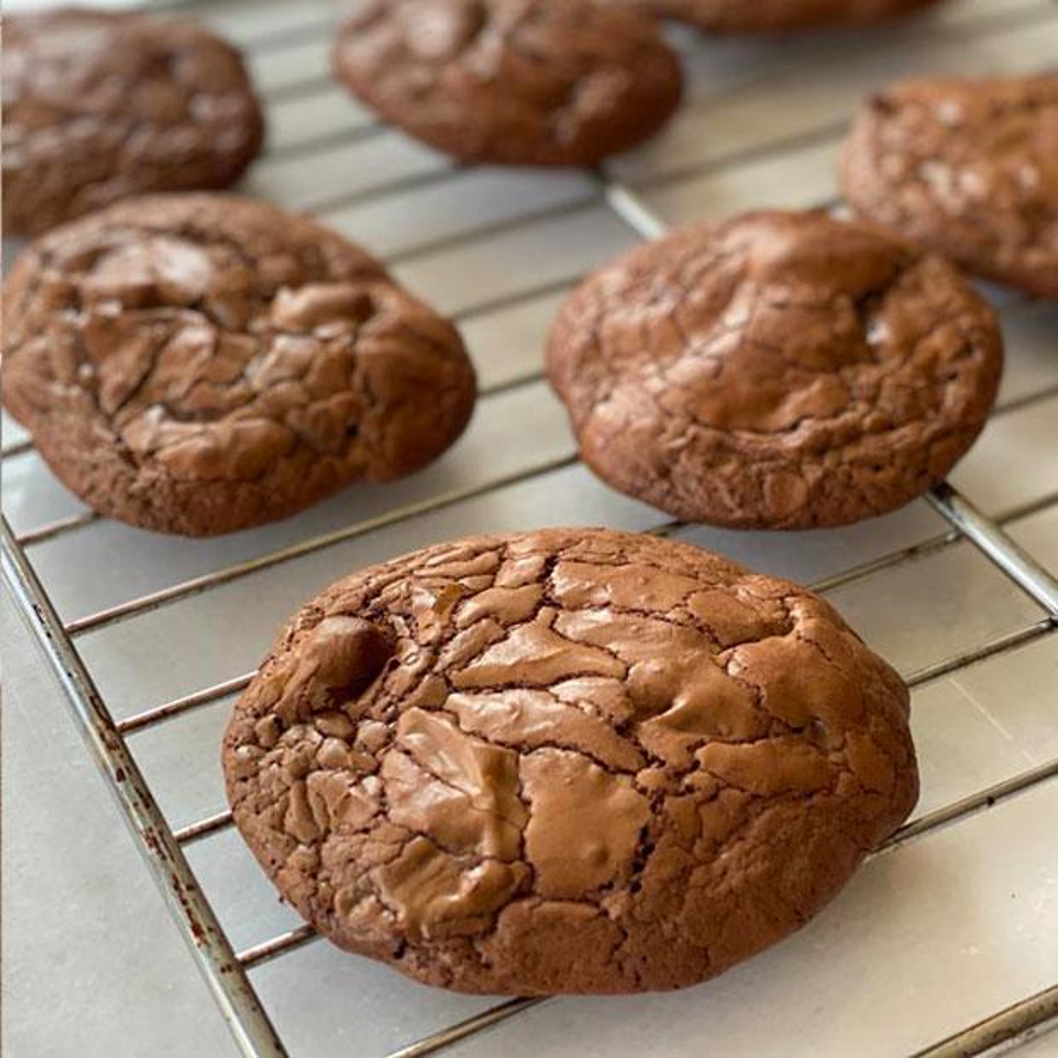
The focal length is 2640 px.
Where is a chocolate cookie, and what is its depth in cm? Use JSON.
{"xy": [567, 760], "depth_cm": 34.9}
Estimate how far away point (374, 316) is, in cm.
43.1
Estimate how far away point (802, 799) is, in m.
0.351
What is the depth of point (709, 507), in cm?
40.5
